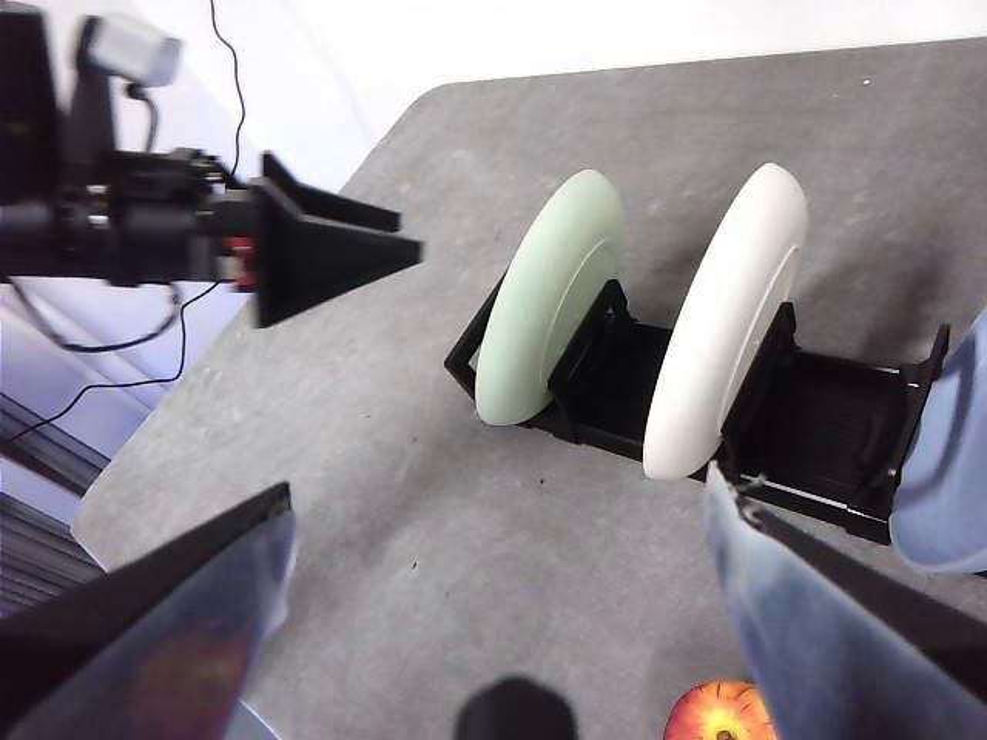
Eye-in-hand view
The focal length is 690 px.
[request] In which direction and by how much should the end effector translate sideways to align with the red apple at <717, 709>? Measure in centimetres. Number only. Use signs: + is right.
[reply] 10.7
[request] Measure the sideways offset of the pale green plate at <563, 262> from the jaws. Measure in centimetres. Number only. Use signs: + is right.
[reply] 3.7
[request] Estimate the distance from the camera to the red apple at <717, 709>. Measure in centimetres. Number only.
[reply] 35.2
[request] Would a 64 cm advance of the TCP along its approach vector fall short of the pale green plate? Return a boolean.
[reply] false
